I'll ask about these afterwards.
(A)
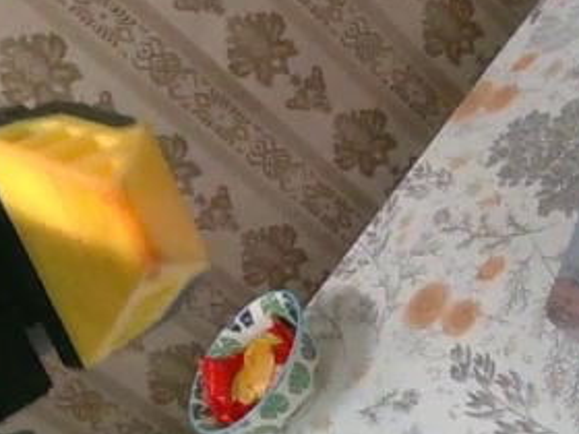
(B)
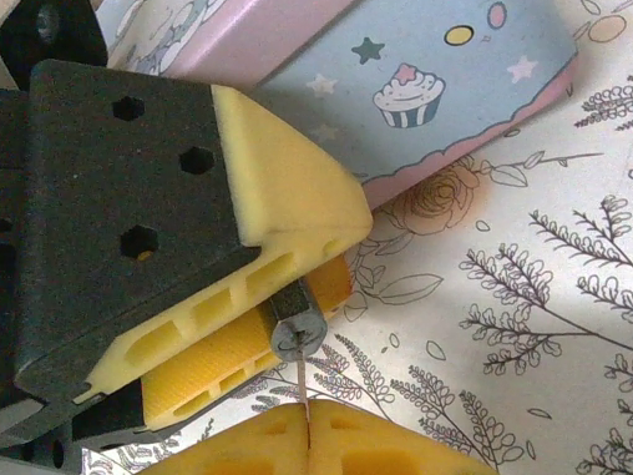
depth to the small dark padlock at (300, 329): 11 centimetres.
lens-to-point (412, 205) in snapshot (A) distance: 68 centimetres.
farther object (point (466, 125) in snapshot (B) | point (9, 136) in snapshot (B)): Point (466, 125) in snapshot (B).
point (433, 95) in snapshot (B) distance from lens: 12 centimetres.
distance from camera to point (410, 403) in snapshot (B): 13 centimetres.
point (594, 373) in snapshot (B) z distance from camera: 11 centimetres.
